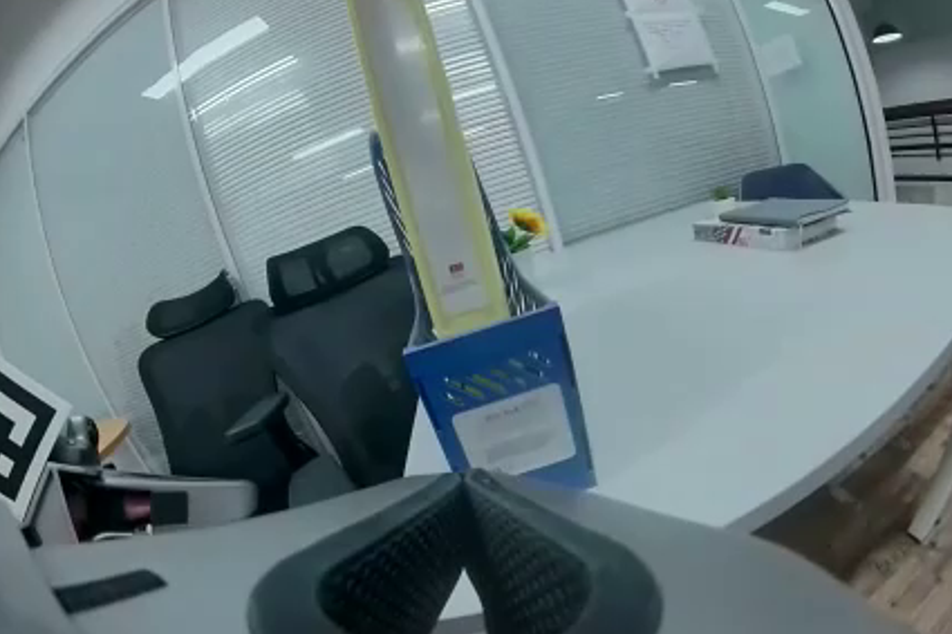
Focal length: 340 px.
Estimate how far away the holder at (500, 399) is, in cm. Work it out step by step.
Physical size ≈ 8.1 cm
Opposite edges: (432, 429), (578, 393)
Size in the image = √((578 − 432)² + (429 − 393)²) = 150 px
Depth = focal length × physical size / size in the image = 340 × 8.1 / 150 = 18.4 cm
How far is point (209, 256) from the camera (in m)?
1.013
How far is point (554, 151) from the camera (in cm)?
99.4
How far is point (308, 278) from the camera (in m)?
0.864
